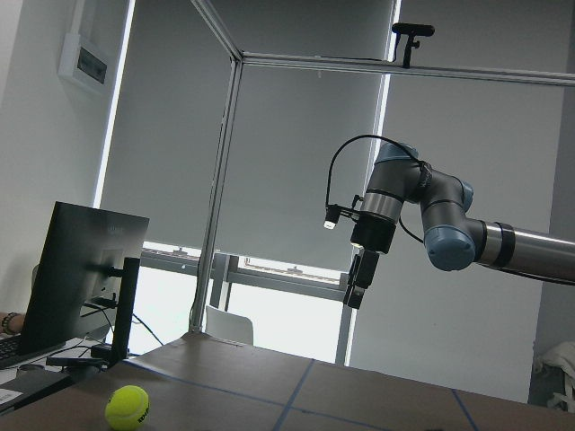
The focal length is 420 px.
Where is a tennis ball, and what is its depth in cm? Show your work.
Location: (127, 410)
Endpoints: (105, 408), (148, 408)
Size in pixels = 148 - 105 = 43 px
Physical size ~ 6.5 cm
Distance = focal length * physical size / size in pixels = 420 * 6.5 / 43 = 63.5 cm
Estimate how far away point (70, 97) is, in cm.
233.1
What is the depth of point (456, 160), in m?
2.361
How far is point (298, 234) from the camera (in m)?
2.561
